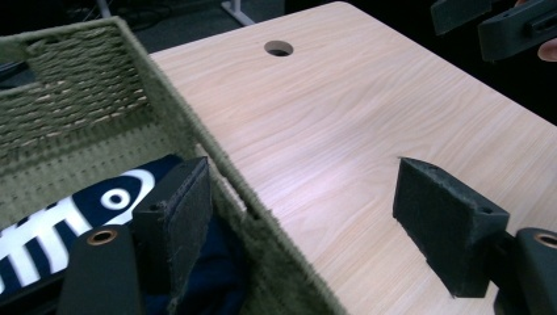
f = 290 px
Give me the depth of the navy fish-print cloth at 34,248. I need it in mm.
198 millimetres
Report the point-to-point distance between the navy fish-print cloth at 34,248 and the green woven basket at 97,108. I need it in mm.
175 millimetres
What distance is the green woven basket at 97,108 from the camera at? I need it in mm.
321 millimetres
